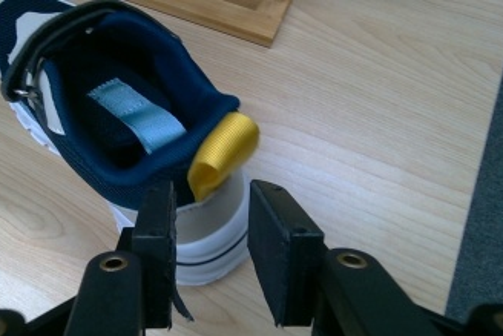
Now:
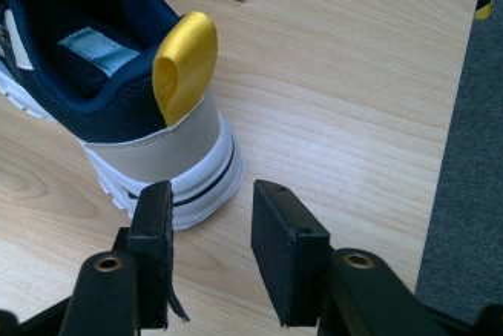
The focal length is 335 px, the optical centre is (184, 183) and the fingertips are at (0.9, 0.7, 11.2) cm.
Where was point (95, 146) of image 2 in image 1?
[121, 209]
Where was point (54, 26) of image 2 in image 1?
[83, 76]
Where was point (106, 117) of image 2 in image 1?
[136, 192]
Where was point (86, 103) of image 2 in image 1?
[117, 174]
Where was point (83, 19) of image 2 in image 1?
[112, 67]
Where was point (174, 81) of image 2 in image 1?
[210, 176]
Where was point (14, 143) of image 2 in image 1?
[34, 180]
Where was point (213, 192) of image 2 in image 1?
[232, 253]
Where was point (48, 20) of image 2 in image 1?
[77, 68]
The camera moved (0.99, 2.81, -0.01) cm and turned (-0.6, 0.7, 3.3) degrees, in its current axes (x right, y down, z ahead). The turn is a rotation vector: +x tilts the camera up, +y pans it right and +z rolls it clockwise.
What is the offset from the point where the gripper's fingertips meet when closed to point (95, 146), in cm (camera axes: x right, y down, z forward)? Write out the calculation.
Match in image 1: (121, 209)
Lens distortion: small
With the camera's turn undone = (121, 209) rotated by (0.6, -0.7, -3.3) degrees = (118, 209)
Disparity in y = 209 - 146 = 63 px
Pixels from centre = 209 - 183 = 26 px
Depth = (focal length * move down - pixels from centre * move ahead) / disparity = (335 * 2.81 - 26 * (-0.01)) / 63 = (941.35 - (-0.26)) / 63 = 941.61 / 63 = 14.9 cm
Right of the camera = (x - centre x) * depth / focal length = (95 - 184) * 14.9 / 335 = -4.0 cm
Down from the camera = (y - centre y) * depth / focal length = (146 - 183) * 14.9 / 335 = -1.6 cm
From the fingertips = (right, down, depth) - fingertips = (-4.0, -1.6, 14.9) - (0.9, 0.7, 11.2) = (-4.9, -2.3, 3.7) cm
Between the fingers? no
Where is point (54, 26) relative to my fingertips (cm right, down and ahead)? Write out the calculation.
Match in image 1: (83, 76)
Lens distortion: small
With the camera's turn undone = (83, 76) rotated by (0.6, -0.7, -3.3) degrees = (72, 78)
Disparity in y = 78 - 26 = 52 px
Pixels from centre = 78 - 183 = -105 px
Depth = (focal length * move down - pixels from centre * move ahead) / disparity = (335 * 2.81 - (-105) * (-0.01)) / 52 = (941.35 - 1.05) / 52 = 940.3 / 52 = 18.1 cm
Right of the camera = (x - centre x) * depth / focal length = (54 - 184) * 18.1 / 335 = -7.0 cm
Down from the camera = (y - centre y) * depth / focal length = (26 - 183) * 18.1 / 335 = -8.5 cm
From the fingertips = (right, down, depth) - fingertips = (-7.0, -8.5, 18.1) - (0.9, 0.7, 11.2) = (-7.9, -9.2, 6.9) cm
Between the fingers? no
